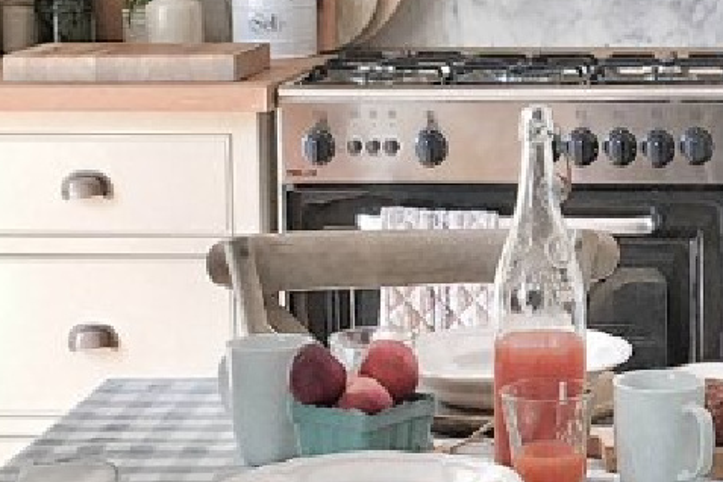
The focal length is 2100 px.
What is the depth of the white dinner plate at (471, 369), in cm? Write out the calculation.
Opposite edges: (417, 356), (631, 356)
Real size ≈ 21.4 cm
Size in the image = 631 - 417 = 214 px
Distance = focal length × real size / size in the image = 2100 × 21.4 / 214 = 210.0 cm
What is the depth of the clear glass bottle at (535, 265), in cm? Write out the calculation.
Opposite edges: (542, 108), (508, 464)
Real size ≈ 32.1 cm
Size in the image = √((542 - 508)² + (464 - 108)²) = 358 px
Distance = focal length × real size / size in the image = 2100 × 32.1 / 358 = 188.3 cm
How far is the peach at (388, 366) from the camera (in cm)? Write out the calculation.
Opposite edges: (396, 339), (396, 402)
Real size ≈ 5.7 cm
Size in the image = 402 - 339 = 63 px
Distance = focal length × real size / size in the image = 2100 × 5.7 / 63 = 190.0 cm
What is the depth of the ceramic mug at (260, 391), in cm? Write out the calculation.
Opposite edges: (269, 332), (252, 466)
Real size ≈ 11.8 cm
Size in the image = √((269 - 252)² + (466 - 332)²) = 135 px
Distance = focal length × real size / size in the image = 2100 × 11.8 / 135 = 183.6 cm
